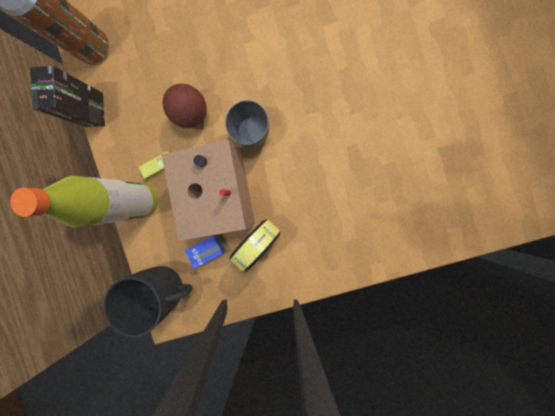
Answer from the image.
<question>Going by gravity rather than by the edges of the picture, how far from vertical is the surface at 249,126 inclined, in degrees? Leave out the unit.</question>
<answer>90</answer>
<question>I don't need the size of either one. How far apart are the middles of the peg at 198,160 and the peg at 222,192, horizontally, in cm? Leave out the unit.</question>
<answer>6</answer>
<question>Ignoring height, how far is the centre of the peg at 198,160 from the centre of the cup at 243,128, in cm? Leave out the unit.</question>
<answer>9</answer>
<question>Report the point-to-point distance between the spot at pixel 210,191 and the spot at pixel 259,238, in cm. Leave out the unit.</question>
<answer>10</answer>
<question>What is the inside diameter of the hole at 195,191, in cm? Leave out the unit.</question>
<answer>2</answer>
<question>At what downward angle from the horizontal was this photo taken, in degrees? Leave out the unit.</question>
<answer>85</answer>
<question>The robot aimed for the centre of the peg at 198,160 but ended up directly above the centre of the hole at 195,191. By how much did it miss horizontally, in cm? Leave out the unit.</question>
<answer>4</answer>
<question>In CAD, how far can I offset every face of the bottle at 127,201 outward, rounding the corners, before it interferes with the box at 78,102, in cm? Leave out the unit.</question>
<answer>12</answer>
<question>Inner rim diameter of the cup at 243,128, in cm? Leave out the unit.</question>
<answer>6</answer>
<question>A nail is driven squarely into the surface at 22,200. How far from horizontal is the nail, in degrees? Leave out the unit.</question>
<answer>90</answer>
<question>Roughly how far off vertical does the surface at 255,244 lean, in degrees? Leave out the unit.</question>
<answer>75</answer>
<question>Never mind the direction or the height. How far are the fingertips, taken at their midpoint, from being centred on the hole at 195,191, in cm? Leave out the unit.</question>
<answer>14</answer>
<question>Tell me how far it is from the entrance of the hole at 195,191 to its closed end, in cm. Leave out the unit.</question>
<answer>4</answer>
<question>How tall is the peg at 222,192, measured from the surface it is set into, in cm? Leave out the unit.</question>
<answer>3</answer>
